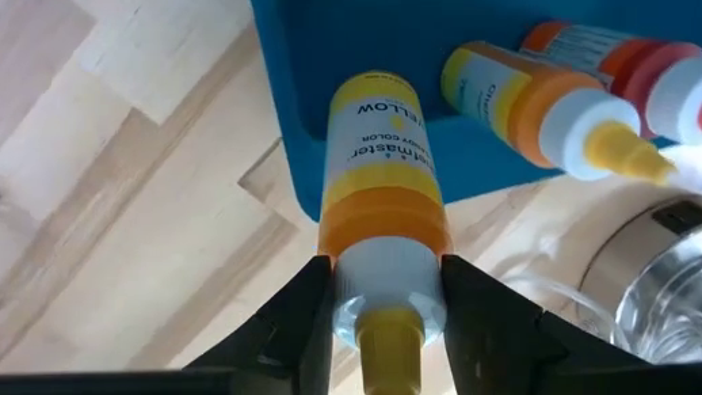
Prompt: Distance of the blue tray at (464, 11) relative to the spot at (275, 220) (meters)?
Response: 0.139 m

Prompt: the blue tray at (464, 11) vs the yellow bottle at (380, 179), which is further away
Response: The blue tray

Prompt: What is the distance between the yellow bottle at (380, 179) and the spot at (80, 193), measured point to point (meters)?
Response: 0.164 m

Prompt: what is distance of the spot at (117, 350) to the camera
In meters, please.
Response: 0.251 m

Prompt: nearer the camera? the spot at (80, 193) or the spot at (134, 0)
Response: The spot at (134, 0)

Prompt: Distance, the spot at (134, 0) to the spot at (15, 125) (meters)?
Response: 0.076 m

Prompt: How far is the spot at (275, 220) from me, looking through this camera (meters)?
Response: 0.235 m

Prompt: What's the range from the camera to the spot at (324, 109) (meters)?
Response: 0.214 m

